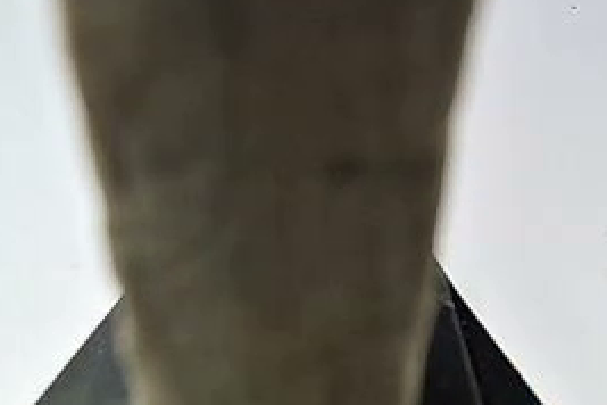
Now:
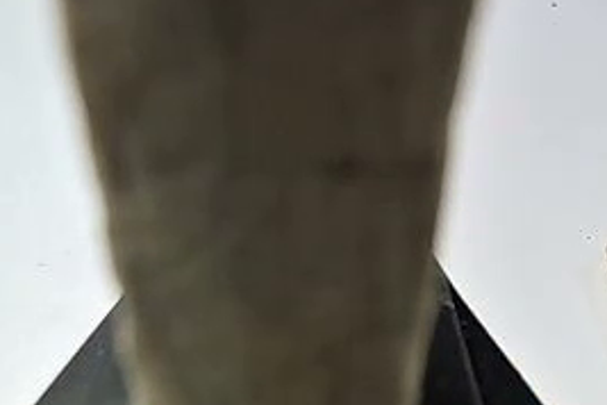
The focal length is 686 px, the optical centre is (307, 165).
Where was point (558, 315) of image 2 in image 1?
[586, 315]
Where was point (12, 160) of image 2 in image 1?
[42, 164]
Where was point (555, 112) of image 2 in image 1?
[578, 114]
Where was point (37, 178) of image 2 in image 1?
[67, 182]
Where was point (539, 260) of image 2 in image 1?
[566, 260]
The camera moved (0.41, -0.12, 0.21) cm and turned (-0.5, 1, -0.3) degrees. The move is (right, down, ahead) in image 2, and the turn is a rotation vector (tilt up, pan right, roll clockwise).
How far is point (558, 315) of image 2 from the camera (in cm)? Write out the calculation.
In image 1: (586, 315)
Lens distortion: small
Corrected for the turn = (586, 315) rotated by (0.5, -1, 0.3) degrees = (571, 309)
Shift in x = 571 − 558 = 13 px
Pixels from centre = 571 − 307 = 264 px
Depth = (focal length × move right − pixels from centre × move ahead) ÷ shift = (686 × 0.41 − 264 × 0.21) ÷ 13 = (281.26 − 55.44) ÷ 13 = 225.82 ÷ 13 = 17.4 cm
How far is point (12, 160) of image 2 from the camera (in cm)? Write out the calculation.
In image 1: (42, 164)
Lens distortion: small
Corrected for the turn = (42, 164) rotated by (0.5, -1, 0.3) degrees = (28, 157)
Shift in x = 28 − 12 = 16 px
Pixels from centre = 28 − 307 = -279 px
Depth = (focal length × move right − pixels from centre × move ahead) ÷ shift = (686 × 0.41 − (-279) × 0.21) ÷ 16 = (281.26 − (-58.59)) ÷ 16 = 339.85 ÷ 16 = 21.2 cm
